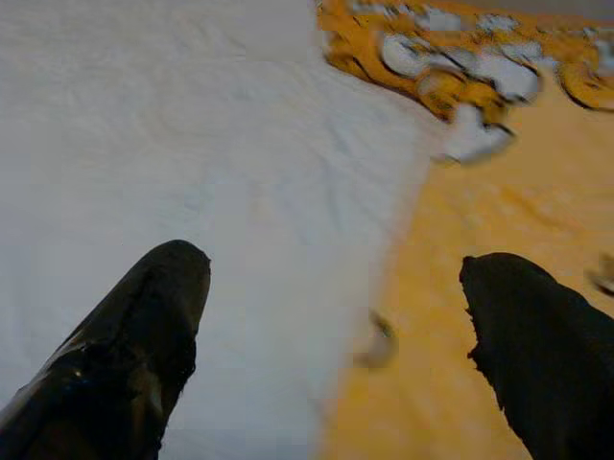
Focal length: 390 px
- What is the true 3D distance from the surface at (578, 37) to the yellow duck-print blanket at (499, 219)? Use a full sentence.
- The 3D distance between the surface at (578, 37) and the yellow duck-print blanket at (499, 219) comes to 0.937 metres.
- Which is closest to the camera between the surface at (186, 111) and the yellow duck-print blanket at (499, 219)? Use a full sentence.
- Comparing how far the surface at (186, 111) and the yellow duck-print blanket at (499, 219) are from the camera, the nearer is the yellow duck-print blanket at (499, 219).
- I need the depth offset of the surface at (473, 438) relative to the surface at (591, 355), please. Use a full sentence.
- The range offset of the surface at (473, 438) beyond the surface at (591, 355) is 0.172 metres.
- Give me the depth of the surface at (350, 320). Use a full sentence.
- From the viewpoint of this photo, the surface at (350, 320) is 0.283 metres away.
- Need depth of the surface at (198, 162) from the camera. Use a full sentence.
- From where the picture was taken, the surface at (198, 162) is about 0.411 metres away.
